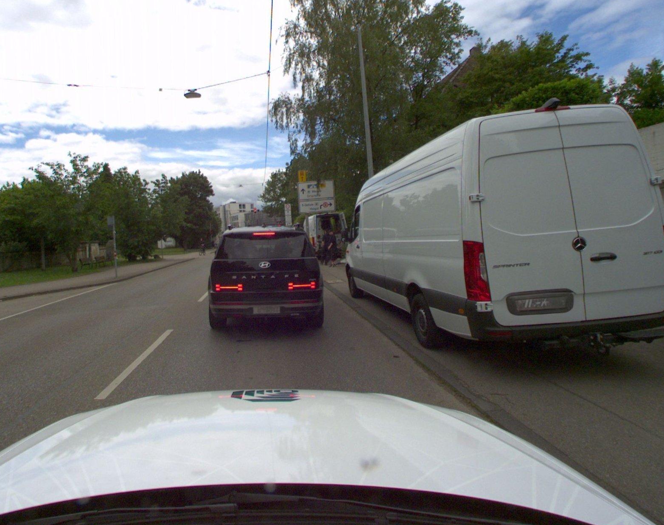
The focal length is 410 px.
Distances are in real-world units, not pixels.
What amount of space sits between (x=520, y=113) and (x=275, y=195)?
60129 mm

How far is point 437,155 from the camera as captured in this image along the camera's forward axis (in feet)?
16.2

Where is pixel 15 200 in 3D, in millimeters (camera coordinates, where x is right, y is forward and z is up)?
(-19476, 22150, 3660)

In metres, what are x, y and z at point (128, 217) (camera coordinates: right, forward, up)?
(-16.07, 30.05, 3.43)

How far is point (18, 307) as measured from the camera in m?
10.4

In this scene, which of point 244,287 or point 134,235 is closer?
point 244,287

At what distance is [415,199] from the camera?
5577mm

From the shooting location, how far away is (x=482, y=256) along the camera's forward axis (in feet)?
14.1

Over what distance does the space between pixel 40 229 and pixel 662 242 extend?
26.8 metres

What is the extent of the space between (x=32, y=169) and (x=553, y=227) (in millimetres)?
23003

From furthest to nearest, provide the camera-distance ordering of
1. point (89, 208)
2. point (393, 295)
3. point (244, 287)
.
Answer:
1. point (89, 208)
2. point (393, 295)
3. point (244, 287)

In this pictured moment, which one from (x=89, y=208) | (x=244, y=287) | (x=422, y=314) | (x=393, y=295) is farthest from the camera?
(x=89, y=208)

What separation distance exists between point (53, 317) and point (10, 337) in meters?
1.88

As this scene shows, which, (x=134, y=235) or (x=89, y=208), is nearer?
(x=89, y=208)

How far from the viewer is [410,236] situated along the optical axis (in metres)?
5.71

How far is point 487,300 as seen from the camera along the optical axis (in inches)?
169

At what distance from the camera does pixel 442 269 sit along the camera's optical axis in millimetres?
4832

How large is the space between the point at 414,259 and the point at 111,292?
1098cm

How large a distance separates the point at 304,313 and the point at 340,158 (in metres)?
15.0

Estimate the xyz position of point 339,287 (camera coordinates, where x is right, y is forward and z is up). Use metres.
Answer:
(0.13, 11.95, -0.67)

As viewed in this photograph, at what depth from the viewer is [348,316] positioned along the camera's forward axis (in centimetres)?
788

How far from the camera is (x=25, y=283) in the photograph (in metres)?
15.7

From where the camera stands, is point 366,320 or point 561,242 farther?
point 366,320
